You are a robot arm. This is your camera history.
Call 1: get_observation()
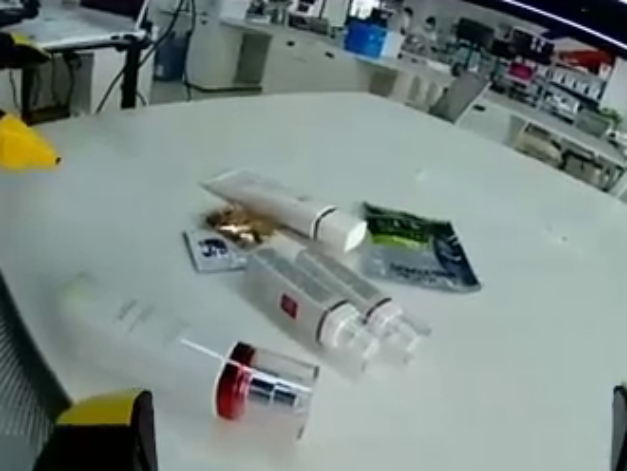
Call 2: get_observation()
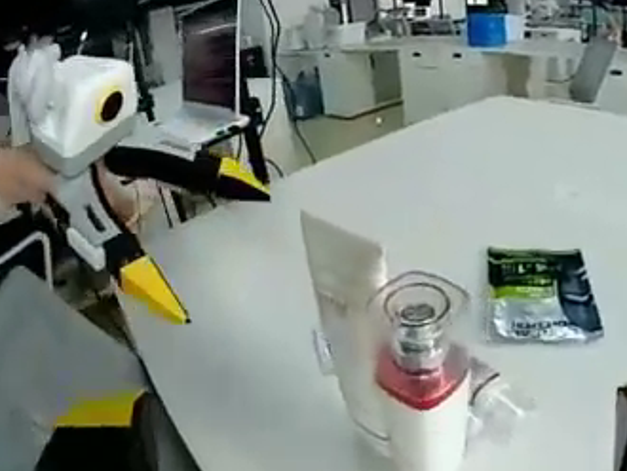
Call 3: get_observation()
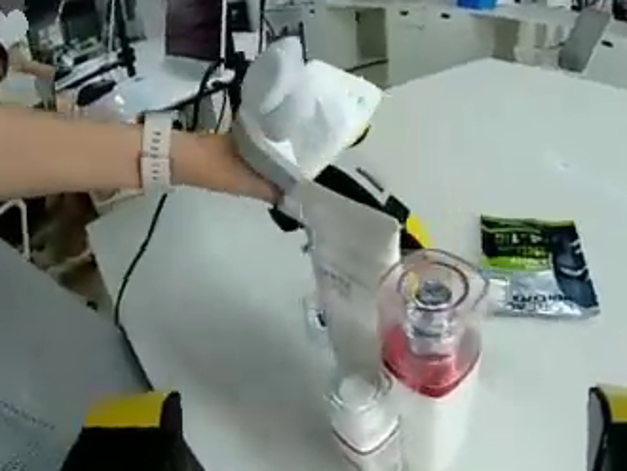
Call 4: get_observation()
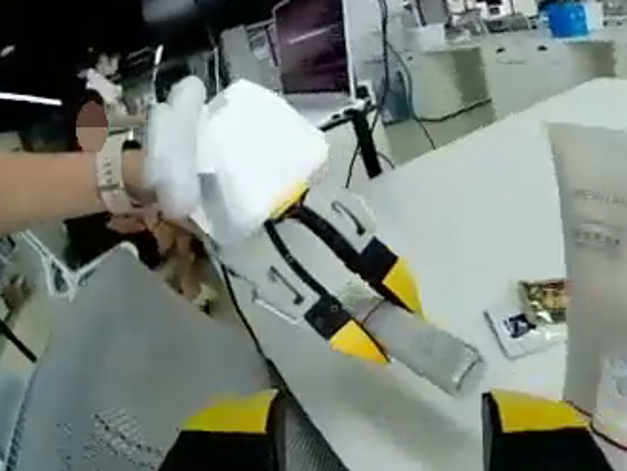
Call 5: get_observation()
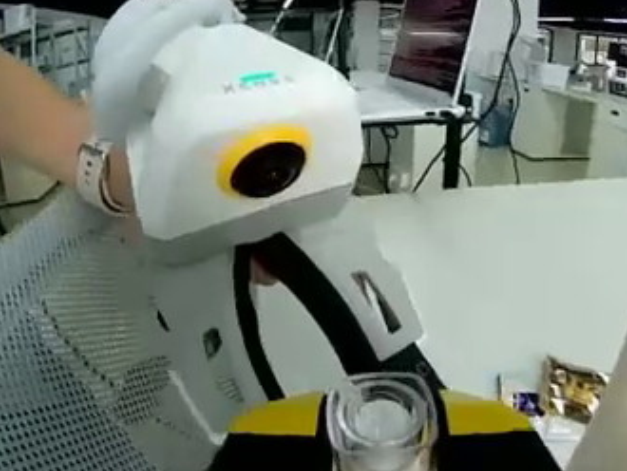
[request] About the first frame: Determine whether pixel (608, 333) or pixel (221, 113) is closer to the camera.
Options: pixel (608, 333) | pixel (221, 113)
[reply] pixel (608, 333)
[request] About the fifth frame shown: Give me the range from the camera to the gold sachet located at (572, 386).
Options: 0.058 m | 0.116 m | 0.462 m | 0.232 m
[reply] 0.232 m
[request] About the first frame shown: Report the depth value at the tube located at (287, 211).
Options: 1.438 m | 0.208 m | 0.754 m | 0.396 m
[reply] 0.396 m
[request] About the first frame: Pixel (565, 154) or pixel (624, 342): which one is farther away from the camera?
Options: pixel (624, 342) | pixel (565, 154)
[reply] pixel (565, 154)
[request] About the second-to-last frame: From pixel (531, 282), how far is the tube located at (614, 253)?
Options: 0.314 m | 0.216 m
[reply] 0.216 m
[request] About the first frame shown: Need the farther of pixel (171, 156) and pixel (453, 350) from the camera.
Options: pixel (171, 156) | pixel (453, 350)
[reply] pixel (171, 156)
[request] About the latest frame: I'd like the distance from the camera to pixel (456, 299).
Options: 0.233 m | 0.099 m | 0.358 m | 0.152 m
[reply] 0.358 m
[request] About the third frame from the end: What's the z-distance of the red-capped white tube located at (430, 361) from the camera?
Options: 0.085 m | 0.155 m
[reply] 0.155 m
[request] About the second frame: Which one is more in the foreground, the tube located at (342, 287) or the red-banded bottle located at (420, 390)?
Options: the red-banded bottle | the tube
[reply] the red-banded bottle
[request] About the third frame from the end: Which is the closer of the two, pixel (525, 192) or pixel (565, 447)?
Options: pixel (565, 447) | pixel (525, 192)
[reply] pixel (565, 447)
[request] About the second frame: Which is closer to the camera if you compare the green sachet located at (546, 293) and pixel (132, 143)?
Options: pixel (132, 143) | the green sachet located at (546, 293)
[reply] pixel (132, 143)
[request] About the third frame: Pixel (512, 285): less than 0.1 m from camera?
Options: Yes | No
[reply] No
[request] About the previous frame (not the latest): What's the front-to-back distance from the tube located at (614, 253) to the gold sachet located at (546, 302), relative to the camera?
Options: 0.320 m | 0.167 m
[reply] 0.167 m
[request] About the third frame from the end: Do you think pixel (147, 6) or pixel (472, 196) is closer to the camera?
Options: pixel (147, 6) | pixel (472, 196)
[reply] pixel (472, 196)
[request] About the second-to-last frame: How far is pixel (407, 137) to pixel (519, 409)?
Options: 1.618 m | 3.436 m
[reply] 3.436 m
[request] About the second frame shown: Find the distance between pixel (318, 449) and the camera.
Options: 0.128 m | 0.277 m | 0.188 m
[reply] 0.277 m
